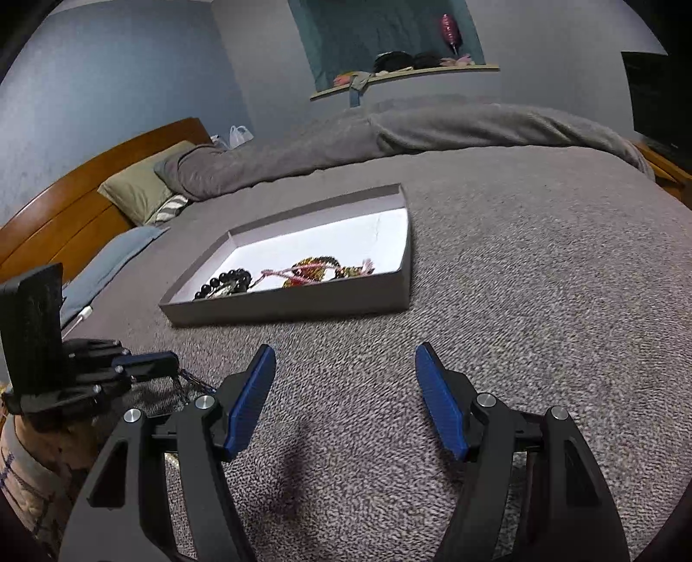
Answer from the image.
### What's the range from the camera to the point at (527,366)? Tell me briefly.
Measured from the camera, the point at (527,366) is 11.9cm away.

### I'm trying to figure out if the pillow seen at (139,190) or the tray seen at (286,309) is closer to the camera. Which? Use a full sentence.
Between the pillow seen at (139,190) and the tray seen at (286,309), the lens is nearest to the tray.

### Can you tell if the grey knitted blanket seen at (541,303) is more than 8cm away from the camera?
yes

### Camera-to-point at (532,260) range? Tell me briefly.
The point at (532,260) is at a depth of 18.4cm.

